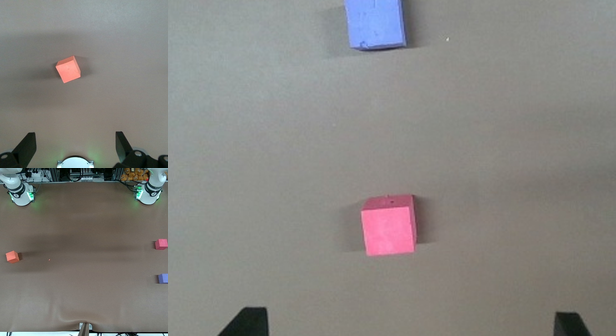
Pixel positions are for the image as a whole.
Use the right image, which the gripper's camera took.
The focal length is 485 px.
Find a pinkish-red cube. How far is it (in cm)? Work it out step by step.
Location: (389, 223)
Edges: (386, 196), (392, 253)
Apparent size = sqrt((392 - 386)**2 + (253 - 196)**2) = 57 px
Real size ~ 7.2 cm
Depth = focal length * real size / apparent size = 485 * 7.2 / 57 = 61.3 cm
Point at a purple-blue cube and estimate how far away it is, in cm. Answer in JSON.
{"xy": [377, 19], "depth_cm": 55.2}
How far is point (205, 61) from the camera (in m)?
0.614
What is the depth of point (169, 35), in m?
0.608
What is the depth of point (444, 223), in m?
0.652
